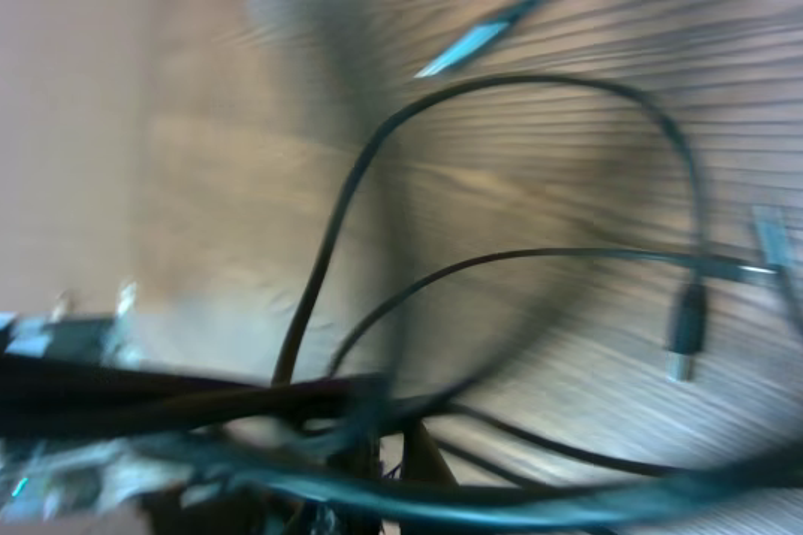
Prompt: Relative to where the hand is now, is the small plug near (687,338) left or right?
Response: From what I can see, right.

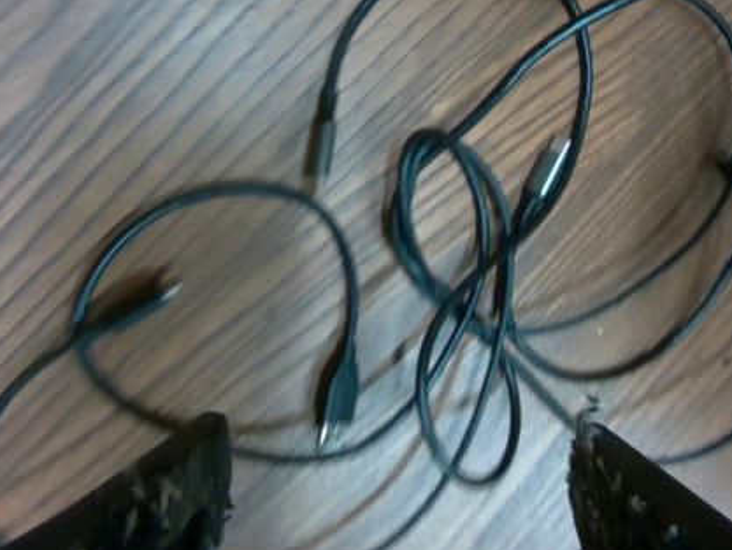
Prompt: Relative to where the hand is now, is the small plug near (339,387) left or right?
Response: From what I can see, left.

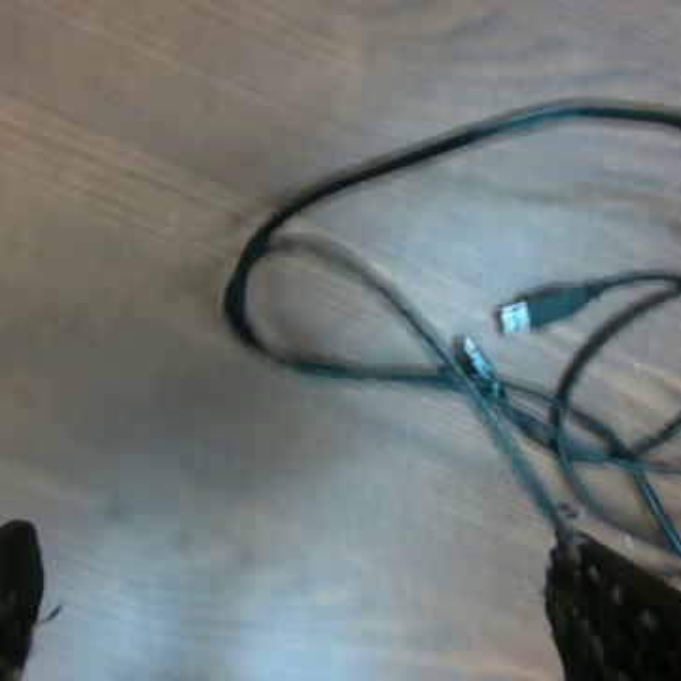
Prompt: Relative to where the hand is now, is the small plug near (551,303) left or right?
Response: From what I can see, right.

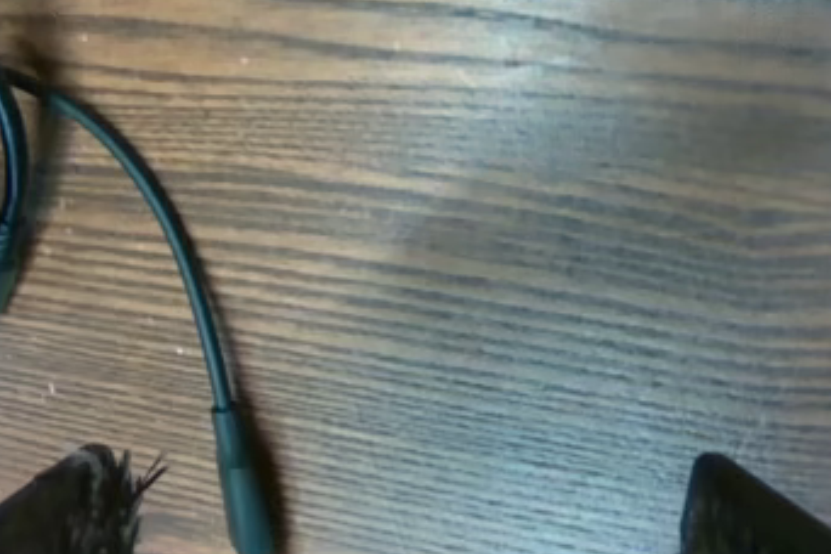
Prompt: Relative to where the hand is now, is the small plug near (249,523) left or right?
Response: From what I can see, left.

